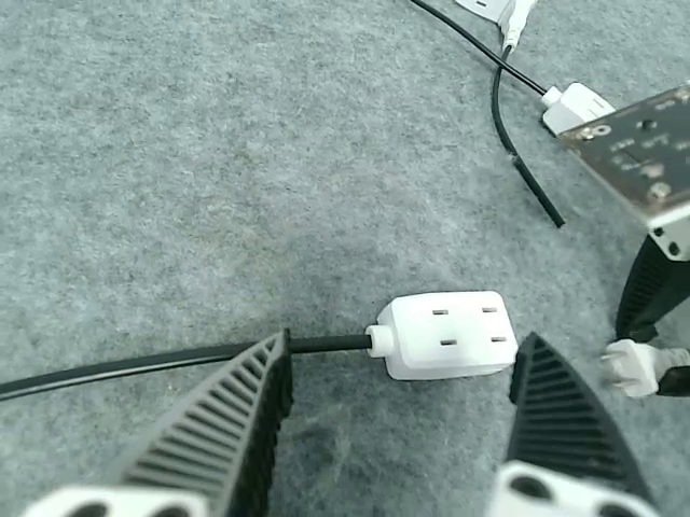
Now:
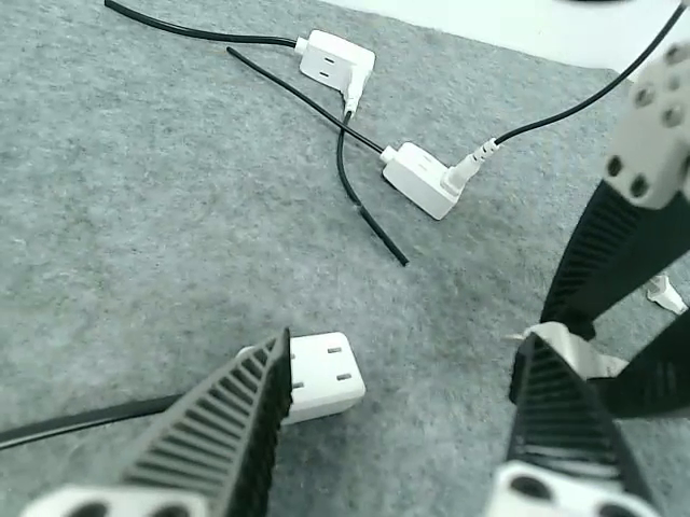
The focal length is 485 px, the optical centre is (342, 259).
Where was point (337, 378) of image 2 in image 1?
[492, 340]
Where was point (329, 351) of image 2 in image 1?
[484, 310]
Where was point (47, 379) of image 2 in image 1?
[214, 307]
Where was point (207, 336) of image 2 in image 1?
[355, 283]
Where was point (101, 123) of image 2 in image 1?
[257, 57]
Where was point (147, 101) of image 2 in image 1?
[299, 34]
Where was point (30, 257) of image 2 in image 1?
[197, 189]
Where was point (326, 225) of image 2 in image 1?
[476, 176]
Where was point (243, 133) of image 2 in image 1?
[393, 69]
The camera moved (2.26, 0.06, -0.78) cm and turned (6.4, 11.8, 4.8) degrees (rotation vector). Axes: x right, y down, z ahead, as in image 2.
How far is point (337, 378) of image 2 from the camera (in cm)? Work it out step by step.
Same point in image 1: (492, 340)
Lens distortion: small
Corrected for the turn = (492, 340) rotated by (-6.4, -11.8, -4.8) degrees = (398, 384)
Disparity in x = 398 - 337 = 61 px
Pixels from centre = 398 - 342 = 56 px
Depth = (focal length · move right - pixels from centre · move ahead) / disparity = (485 · 2.26 - 56 · (-0.78)) / 61 = (1096.1 - (-43.68)) / 61 = 1139.78 / 61 = 18.7 cm
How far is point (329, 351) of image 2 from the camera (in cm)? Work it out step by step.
Same point in image 1: (484, 310)
Lens distortion: small
Corrected for the turn = (484, 310) rotated by (-6.4, -11.8, -4.8) degrees = (388, 355)
Disparity in x = 388 - 329 = 59 px
Pixels from centre = 388 - 342 = 46 px
Depth = (focal length · move right - pixels from centre · move ahead) / disparity = (485 · 2.26 - 46 · (-0.78)) / 59 = (1096.1 - (-35.88)) / 59 = 1131.98 / 59 = 19.2 cm
